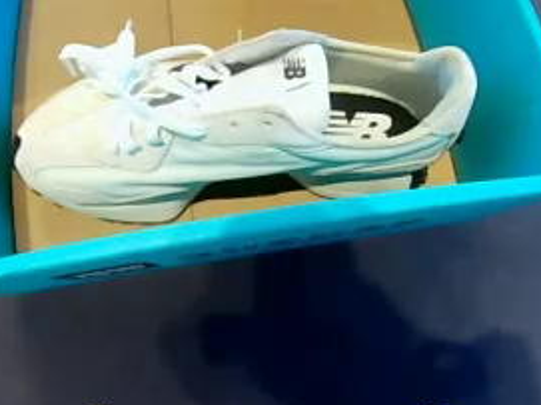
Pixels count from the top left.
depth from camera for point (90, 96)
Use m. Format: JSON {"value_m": 0.237}
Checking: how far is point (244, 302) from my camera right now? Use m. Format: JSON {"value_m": 0.293}
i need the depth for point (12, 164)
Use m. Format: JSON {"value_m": 0.298}
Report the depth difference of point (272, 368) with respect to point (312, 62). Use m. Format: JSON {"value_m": 0.077}
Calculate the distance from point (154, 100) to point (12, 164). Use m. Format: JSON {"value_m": 0.167}
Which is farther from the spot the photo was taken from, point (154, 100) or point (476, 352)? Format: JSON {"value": "point (476, 352)"}
